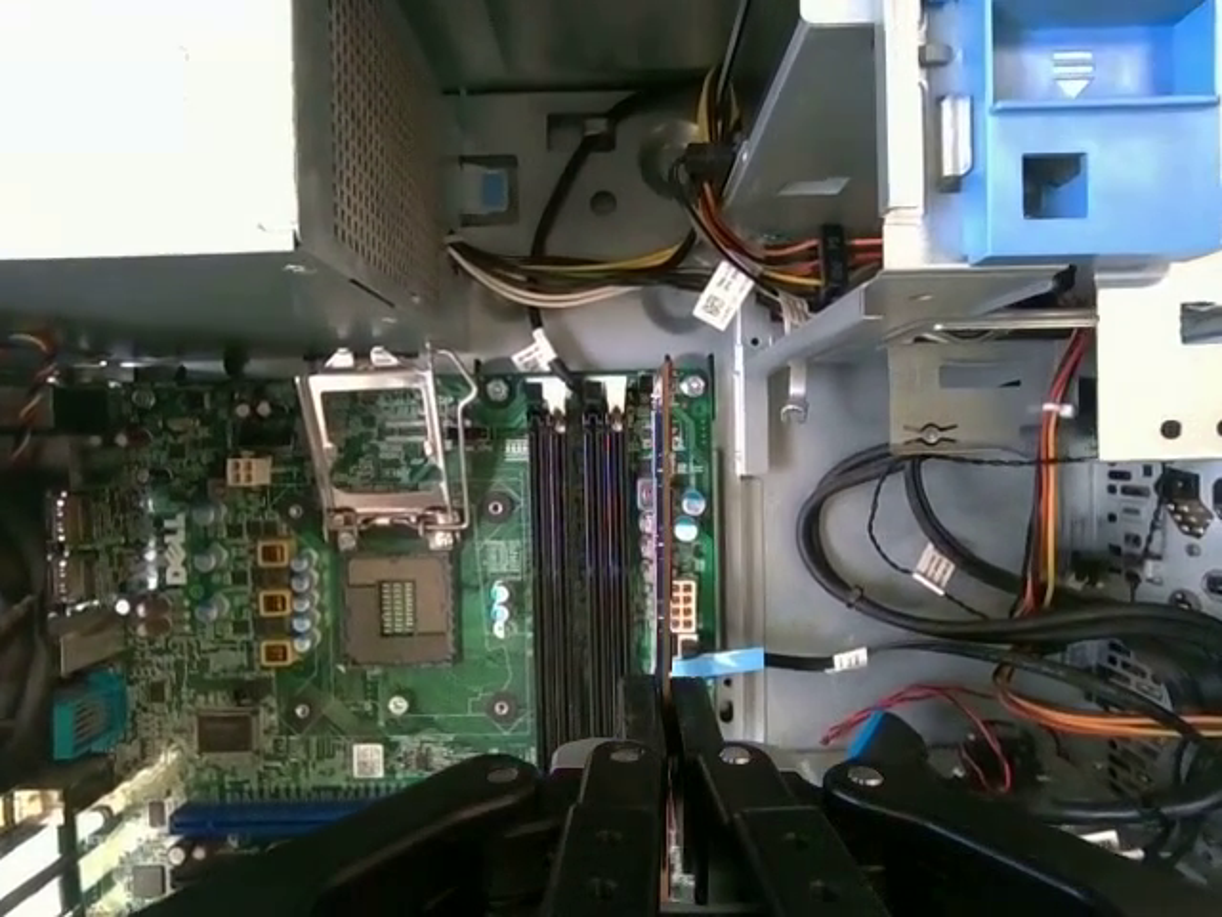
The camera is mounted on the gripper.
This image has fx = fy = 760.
**Tell me how far into the scene the blue drive cage sits, measured from the camera. In millimeters, please. A rough figure will do.**
approx. 122 millimeters

**will need to grip the CPU socket, how wide is it
In millimeters, please. A rough figure will do.**
approx. 40 millimeters

**Say the depth of the CPU socket. In millimeters, please. A rough figure will do.**
approx. 281 millimeters

